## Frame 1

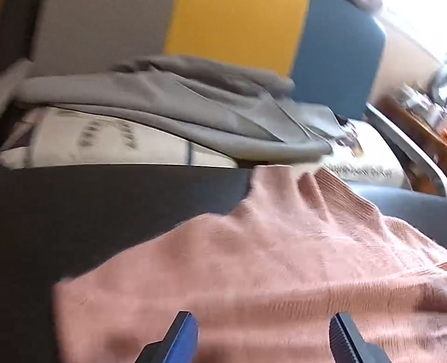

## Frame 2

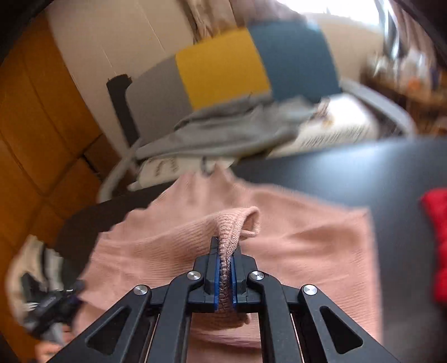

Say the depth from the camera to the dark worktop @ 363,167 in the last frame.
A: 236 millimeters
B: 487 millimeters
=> A
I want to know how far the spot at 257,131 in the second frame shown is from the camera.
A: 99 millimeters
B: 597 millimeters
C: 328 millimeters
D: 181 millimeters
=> B
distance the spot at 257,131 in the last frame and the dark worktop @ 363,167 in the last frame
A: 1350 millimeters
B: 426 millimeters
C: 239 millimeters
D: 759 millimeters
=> B
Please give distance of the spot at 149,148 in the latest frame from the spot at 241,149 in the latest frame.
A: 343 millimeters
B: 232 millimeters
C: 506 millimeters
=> C
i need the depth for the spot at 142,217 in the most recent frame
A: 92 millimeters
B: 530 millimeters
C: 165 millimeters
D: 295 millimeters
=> D
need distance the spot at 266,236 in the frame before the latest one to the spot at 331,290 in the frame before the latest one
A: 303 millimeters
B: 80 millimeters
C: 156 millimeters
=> B
